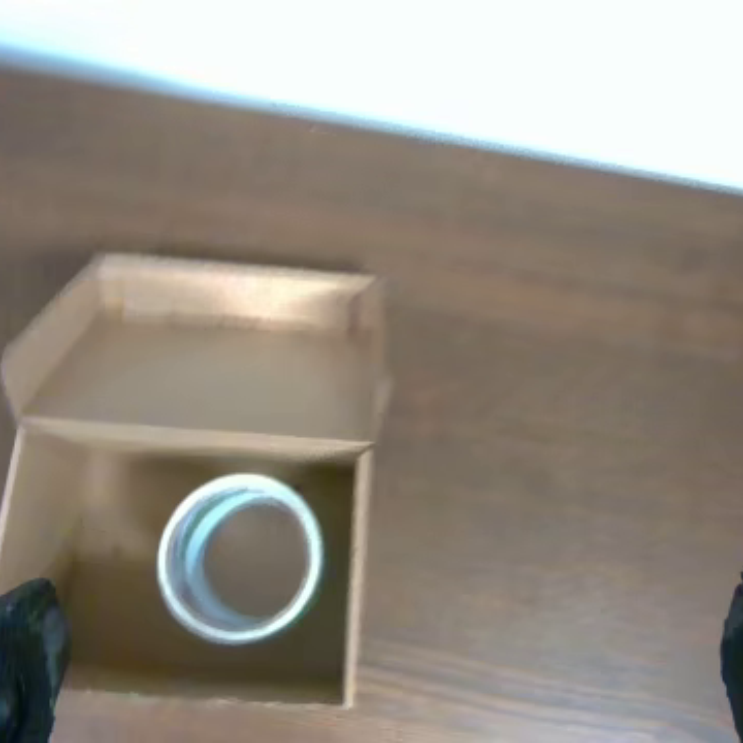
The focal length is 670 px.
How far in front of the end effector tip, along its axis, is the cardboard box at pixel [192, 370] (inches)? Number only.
12
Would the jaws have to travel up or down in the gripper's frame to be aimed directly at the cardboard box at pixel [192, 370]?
down
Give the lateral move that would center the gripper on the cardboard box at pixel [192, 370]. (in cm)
left by 13
